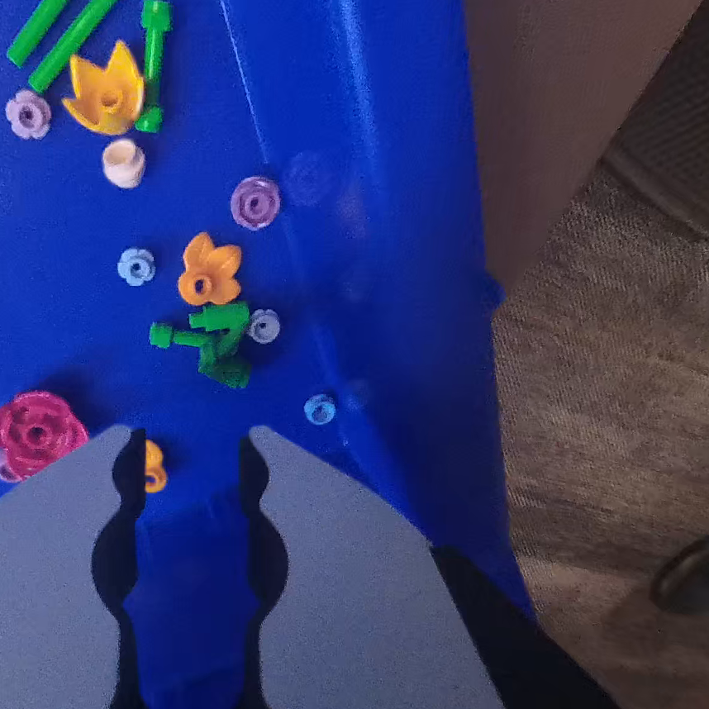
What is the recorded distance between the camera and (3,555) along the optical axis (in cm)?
8.1

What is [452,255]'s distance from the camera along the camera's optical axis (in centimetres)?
11.1

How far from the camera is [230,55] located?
129 millimetres

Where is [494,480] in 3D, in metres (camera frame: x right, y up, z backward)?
(0.026, -0.026, -0.137)

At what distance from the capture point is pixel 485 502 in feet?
0.46

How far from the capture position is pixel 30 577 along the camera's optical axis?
0.255ft

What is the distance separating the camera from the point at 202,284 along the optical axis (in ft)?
0.46

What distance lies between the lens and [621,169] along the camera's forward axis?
0.806 feet

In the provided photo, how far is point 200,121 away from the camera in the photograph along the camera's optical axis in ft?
0.43

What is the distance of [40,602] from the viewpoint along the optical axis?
2.90 inches

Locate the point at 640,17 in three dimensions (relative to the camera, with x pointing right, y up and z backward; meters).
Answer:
(0.052, 0.062, -0.163)
